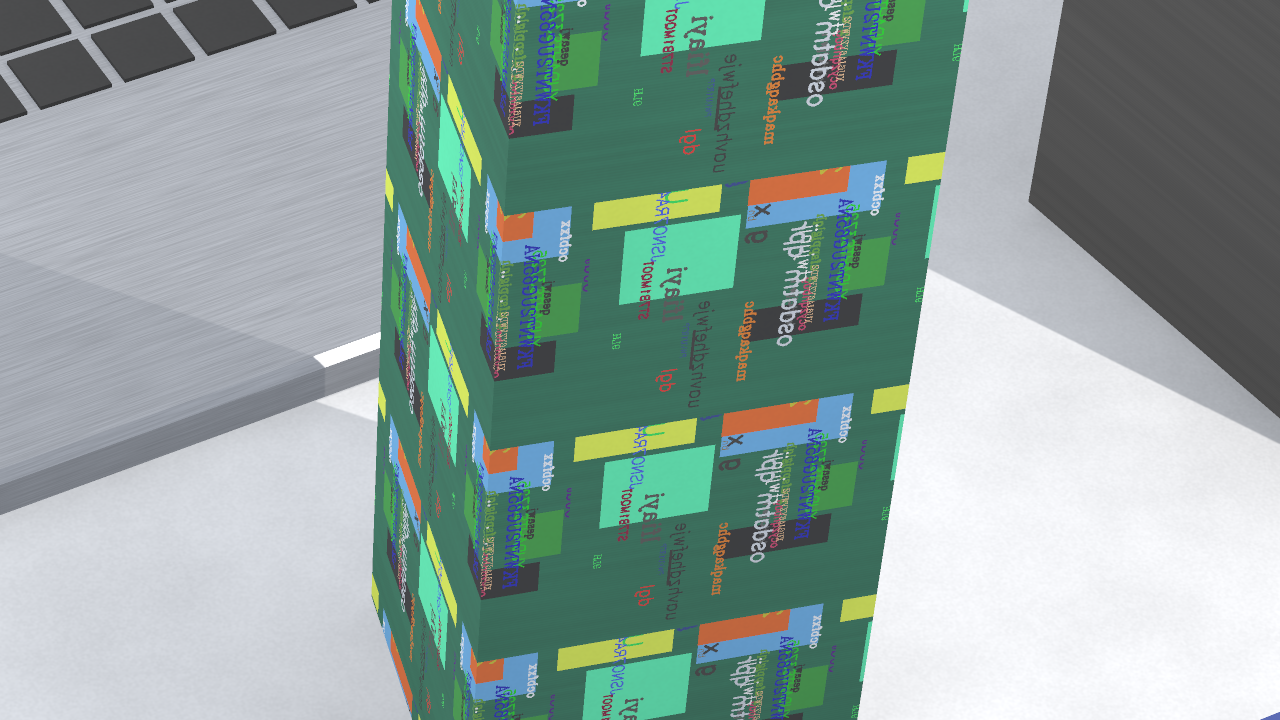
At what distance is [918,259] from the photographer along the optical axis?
67.5cm

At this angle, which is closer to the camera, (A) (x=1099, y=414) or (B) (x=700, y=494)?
(B) (x=700, y=494)

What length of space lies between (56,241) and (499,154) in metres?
0.23

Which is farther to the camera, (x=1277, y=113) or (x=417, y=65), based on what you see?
(x=1277, y=113)

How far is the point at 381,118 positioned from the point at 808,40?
0.26 metres

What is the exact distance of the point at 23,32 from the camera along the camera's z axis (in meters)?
0.89

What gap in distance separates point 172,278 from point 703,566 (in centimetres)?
17.1

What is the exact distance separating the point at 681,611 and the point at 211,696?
0.348ft

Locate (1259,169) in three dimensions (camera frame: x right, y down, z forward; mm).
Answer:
(119, -36, 821)

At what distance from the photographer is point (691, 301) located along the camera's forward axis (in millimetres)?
667

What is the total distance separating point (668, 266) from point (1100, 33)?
21.0cm

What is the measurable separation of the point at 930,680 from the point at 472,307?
0.16 m

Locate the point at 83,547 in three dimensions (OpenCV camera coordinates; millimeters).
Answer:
(-104, 35, 803)

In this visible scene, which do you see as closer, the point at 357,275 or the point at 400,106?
the point at 400,106

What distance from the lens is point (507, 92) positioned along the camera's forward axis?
0.63 metres

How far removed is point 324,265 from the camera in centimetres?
84.5

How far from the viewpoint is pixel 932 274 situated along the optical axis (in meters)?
0.87

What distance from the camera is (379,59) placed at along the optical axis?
35.09 inches

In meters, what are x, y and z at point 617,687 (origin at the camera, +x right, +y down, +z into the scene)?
(-0.004, 0.056, 0.727)

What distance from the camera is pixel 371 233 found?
85.3 cm

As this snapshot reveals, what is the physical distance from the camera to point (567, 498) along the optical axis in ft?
2.27
